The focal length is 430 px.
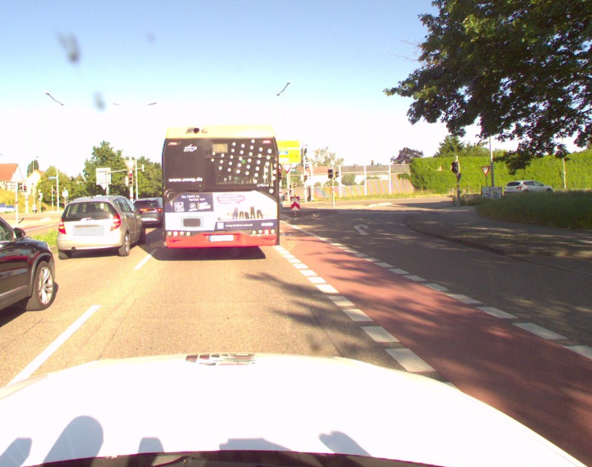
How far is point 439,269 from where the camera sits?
353 inches

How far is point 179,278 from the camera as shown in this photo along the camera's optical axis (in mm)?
7548

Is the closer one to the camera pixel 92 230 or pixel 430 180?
pixel 92 230

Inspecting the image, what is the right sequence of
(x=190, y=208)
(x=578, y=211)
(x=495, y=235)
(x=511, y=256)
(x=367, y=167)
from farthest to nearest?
(x=367, y=167)
(x=578, y=211)
(x=495, y=235)
(x=511, y=256)
(x=190, y=208)

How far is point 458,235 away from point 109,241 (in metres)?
10.1

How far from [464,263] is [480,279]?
1.76 m

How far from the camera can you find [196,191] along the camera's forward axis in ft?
29.5

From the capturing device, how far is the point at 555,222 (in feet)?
51.6

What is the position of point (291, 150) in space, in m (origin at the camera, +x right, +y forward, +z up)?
(-0.49, 30.83, 5.98)

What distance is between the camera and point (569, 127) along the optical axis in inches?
709

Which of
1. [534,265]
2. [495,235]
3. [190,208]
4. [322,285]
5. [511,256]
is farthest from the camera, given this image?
[495,235]

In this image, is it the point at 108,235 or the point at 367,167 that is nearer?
the point at 108,235

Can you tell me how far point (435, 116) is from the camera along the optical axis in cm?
1478

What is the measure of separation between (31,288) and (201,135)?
15.9 feet

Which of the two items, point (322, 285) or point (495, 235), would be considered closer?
point (322, 285)

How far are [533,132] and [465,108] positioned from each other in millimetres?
3233

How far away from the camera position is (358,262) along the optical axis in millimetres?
9635

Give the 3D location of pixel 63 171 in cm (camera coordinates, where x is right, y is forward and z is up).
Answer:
(-3841, 6381, 989)

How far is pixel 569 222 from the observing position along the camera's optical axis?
49.9 ft

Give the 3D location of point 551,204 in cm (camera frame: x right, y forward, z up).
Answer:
(1020, 1988, 130)

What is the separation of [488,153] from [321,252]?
69118 millimetres

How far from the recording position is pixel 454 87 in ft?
44.0

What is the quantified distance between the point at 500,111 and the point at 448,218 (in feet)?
16.5
